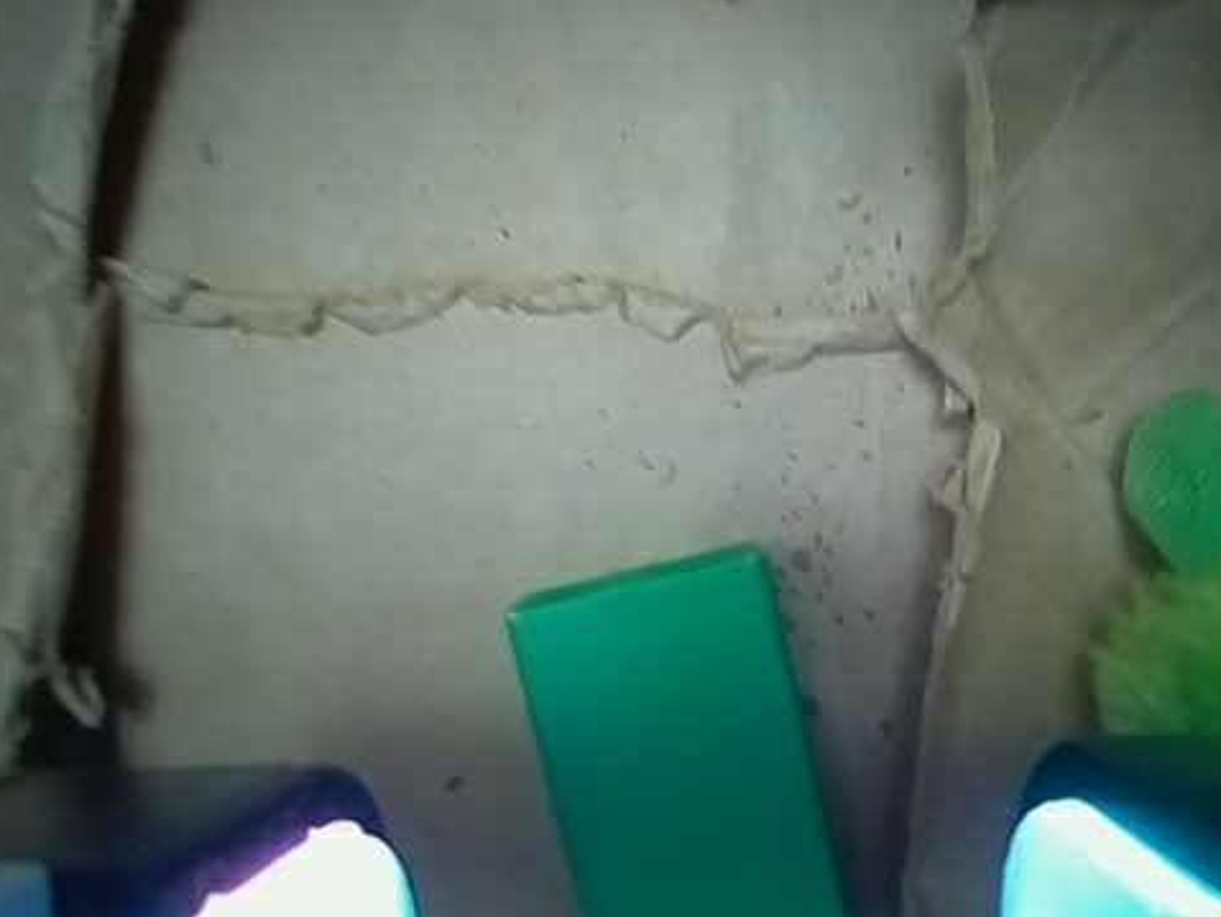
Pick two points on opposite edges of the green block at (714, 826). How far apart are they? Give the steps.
Actual size ≈ 2.8 cm
Edges: (570, 861), (819, 802)
Size in the image = √((819 - 570)² + (861 - 802)²) = 256 px
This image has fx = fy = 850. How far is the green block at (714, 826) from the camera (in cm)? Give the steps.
Distance from the camera = focal length × actual size / size in the image = 850 × 2.8 / 256 = 9.3 cm
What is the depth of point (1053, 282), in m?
0.100
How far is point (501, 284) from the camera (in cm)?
10.5
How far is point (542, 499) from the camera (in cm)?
10.6
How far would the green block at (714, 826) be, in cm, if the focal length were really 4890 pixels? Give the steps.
Distance from the camera = focal length × actual size / size in the image = 4890 × 2.8 / 256 = 53.5 cm
